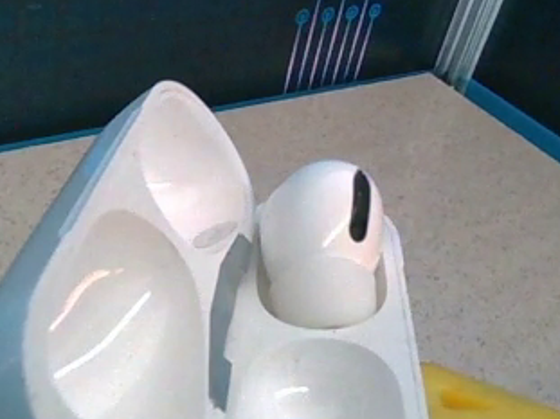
- object width the white earbud seen at x=321, y=223 (cm): 1.4
- the white earbud seen at x=321, y=223 camera distance (cm): 8.0
- the white earbud seen at x=321, y=223 length (cm): 2.0
- the glossy white plastic charging case seen at x=135, y=400 distance to camera (cm): 5.7
